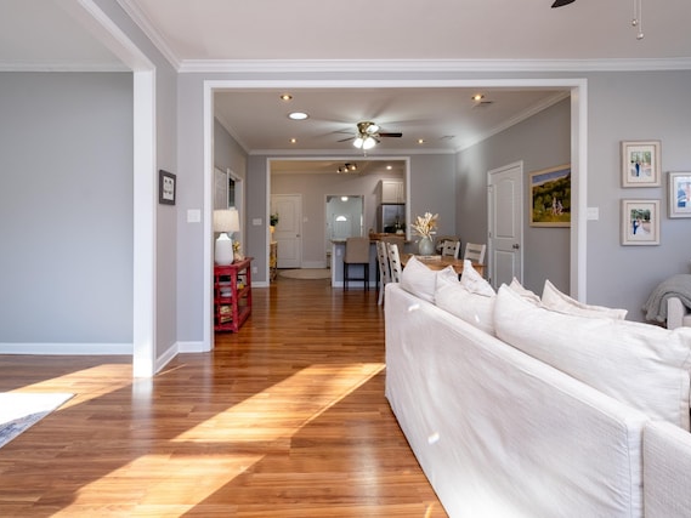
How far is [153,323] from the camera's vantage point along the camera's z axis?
2978mm

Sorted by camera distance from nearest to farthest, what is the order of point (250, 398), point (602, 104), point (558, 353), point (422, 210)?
point (558, 353) < point (250, 398) < point (602, 104) < point (422, 210)

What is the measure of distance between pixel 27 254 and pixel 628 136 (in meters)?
5.32

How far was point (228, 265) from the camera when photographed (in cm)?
410

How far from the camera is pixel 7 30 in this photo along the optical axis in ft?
9.32

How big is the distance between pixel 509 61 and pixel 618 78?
101cm

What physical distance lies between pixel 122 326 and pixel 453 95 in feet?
13.4

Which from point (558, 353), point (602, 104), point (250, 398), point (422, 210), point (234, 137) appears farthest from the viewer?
point (422, 210)

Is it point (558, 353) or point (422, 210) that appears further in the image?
point (422, 210)

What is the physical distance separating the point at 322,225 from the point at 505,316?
10244 mm

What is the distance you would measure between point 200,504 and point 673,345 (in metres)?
1.61

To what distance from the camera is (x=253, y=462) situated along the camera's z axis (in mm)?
1821

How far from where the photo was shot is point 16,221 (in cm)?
339

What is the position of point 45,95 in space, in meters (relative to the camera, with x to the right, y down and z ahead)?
(-2.53, -1.38, 3.37)

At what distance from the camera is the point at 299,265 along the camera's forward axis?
452 inches

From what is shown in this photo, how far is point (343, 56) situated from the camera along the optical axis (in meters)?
3.44

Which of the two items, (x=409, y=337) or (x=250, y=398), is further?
(x=250, y=398)

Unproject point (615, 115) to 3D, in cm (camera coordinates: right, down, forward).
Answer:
(240, -127, 357)

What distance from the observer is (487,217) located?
20.4ft

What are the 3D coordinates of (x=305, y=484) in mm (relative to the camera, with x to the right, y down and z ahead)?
(-166, 937, 1662)

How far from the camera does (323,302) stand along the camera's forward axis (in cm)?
596

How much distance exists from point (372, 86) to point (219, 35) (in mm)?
1314

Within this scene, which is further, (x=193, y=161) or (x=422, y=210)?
(x=422, y=210)
